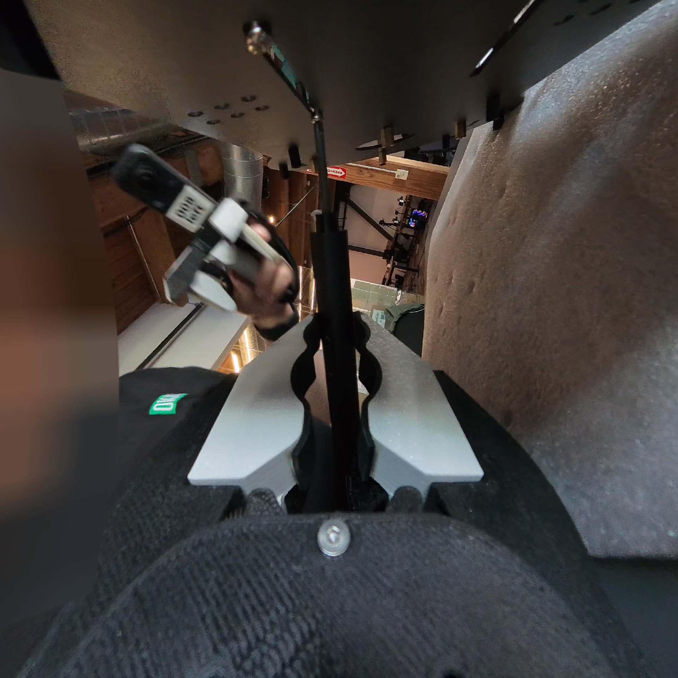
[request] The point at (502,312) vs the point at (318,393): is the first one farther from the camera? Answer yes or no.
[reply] No.
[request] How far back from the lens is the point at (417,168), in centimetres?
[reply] 288.9 centimeters.
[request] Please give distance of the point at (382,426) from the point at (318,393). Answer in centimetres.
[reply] 25.6 centimeters.
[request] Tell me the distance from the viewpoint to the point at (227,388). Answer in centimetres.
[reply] 8.8 centimeters.
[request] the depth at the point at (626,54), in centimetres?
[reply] 8.2 centimeters.
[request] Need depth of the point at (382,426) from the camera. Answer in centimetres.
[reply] 7.6 centimeters.
